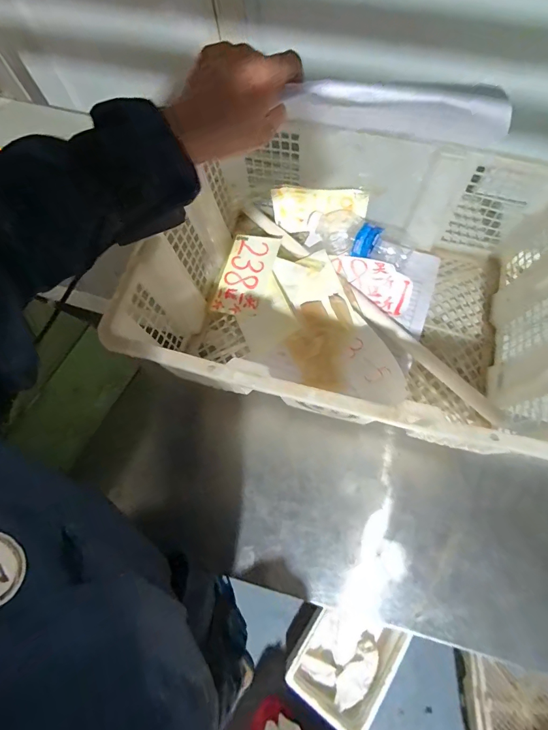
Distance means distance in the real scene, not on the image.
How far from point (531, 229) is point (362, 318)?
251mm

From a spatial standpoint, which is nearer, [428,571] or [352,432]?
[428,571]

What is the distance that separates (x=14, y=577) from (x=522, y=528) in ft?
1.820

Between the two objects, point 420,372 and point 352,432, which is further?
point 352,432

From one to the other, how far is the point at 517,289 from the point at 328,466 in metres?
0.352

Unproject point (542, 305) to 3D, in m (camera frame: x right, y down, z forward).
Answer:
(0.319, -0.073, 0.416)

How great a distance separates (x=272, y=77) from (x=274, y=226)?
28.0cm

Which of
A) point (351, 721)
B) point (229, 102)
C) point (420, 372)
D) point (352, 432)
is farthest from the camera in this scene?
point (351, 721)

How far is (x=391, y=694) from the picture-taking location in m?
1.068

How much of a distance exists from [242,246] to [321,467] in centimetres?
34.4

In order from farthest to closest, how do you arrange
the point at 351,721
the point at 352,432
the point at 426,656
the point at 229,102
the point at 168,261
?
1. the point at 426,656
2. the point at 351,721
3. the point at 352,432
4. the point at 168,261
5. the point at 229,102

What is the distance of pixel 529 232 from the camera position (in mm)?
460

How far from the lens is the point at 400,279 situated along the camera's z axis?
1.644ft

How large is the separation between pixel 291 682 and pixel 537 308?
104.6 cm

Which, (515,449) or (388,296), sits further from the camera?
(388,296)

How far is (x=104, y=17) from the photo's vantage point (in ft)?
2.023

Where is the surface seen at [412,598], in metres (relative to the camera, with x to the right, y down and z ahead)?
(0.169, 0.281, 0.462)

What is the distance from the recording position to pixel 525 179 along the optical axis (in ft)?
1.366

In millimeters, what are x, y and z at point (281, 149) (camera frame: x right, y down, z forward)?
(10, -297, 484)

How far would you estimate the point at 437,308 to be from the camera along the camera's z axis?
0.513 metres

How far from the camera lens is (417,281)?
52.1 cm

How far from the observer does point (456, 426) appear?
314 millimetres

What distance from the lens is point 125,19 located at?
60.9cm
